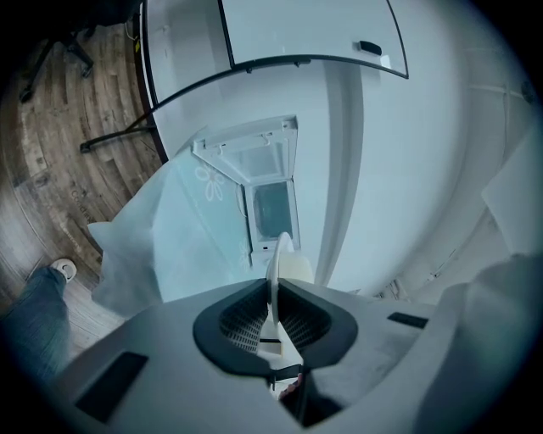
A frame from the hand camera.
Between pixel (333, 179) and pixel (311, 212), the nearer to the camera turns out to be pixel (333, 179).
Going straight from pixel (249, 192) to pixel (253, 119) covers 521 millimeters.
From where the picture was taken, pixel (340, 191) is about 1018 millimeters away.
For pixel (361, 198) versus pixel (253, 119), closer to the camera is pixel (253, 119).
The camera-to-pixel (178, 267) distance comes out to 204 millimeters.
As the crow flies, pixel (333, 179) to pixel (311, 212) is 348 millimeters.
